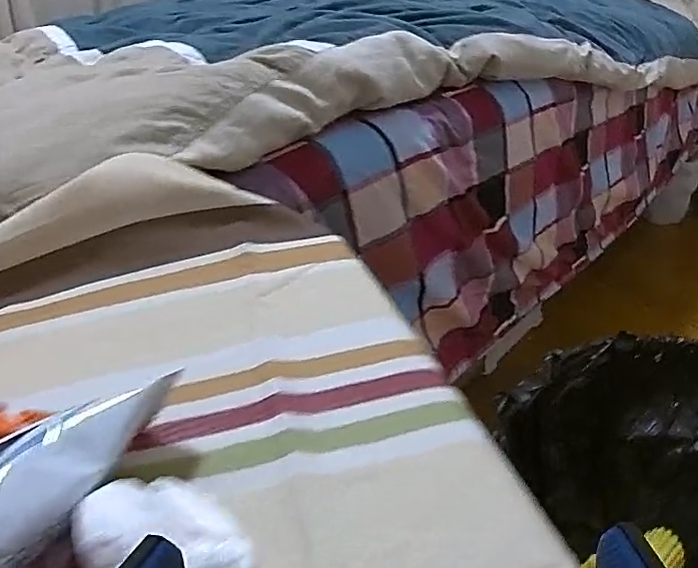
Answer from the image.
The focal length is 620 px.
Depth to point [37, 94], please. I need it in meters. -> Depth: 0.551 m.
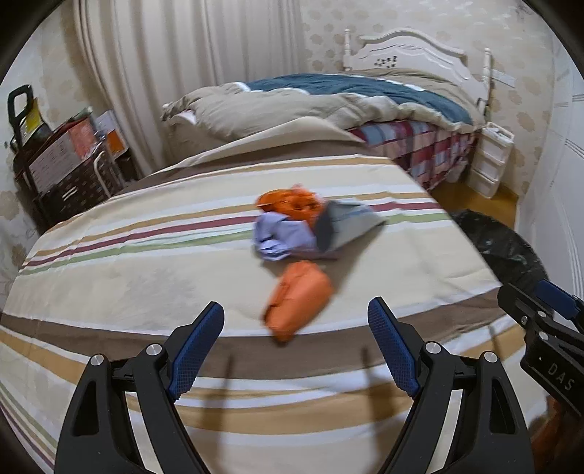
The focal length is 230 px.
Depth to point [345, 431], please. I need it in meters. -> Depth: 0.090 m.
